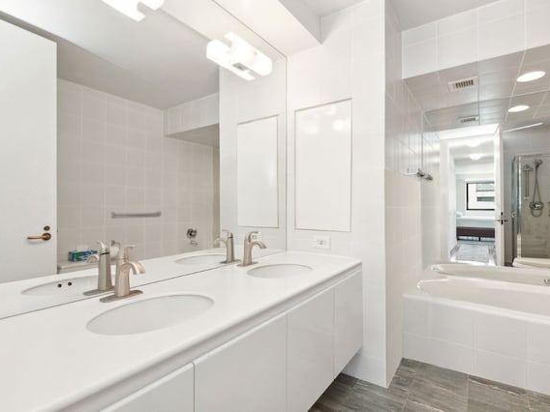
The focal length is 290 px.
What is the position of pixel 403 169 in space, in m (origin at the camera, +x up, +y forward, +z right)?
(0.27, 2.12, 0.96)

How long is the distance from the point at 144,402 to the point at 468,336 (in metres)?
2.07

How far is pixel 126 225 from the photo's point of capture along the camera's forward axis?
43.5 inches

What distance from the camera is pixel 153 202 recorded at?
120 cm

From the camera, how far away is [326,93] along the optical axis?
191cm

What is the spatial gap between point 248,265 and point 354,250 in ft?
2.23

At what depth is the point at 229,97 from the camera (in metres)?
1.66

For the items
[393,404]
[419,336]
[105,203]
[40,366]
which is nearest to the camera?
[40,366]

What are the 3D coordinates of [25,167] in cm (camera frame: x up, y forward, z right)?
(11, 84, -71)

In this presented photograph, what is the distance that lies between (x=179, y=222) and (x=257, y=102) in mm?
1027

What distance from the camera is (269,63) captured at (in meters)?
1.91

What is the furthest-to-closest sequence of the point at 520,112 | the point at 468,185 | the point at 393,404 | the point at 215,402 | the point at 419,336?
the point at 468,185 → the point at 520,112 → the point at 419,336 → the point at 393,404 → the point at 215,402

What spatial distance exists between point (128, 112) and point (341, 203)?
1281mm

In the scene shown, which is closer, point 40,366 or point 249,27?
point 40,366

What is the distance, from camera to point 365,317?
5.86 feet

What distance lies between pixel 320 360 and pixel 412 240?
4.90 ft

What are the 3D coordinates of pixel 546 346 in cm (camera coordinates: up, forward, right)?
(-83, 164, 161)

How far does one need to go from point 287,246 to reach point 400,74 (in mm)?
1474

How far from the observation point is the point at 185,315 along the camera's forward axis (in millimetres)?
1085

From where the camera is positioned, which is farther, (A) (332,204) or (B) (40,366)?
(A) (332,204)

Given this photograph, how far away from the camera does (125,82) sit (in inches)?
44.8

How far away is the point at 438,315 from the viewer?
6.51 ft

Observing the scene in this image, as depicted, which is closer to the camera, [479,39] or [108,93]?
[108,93]
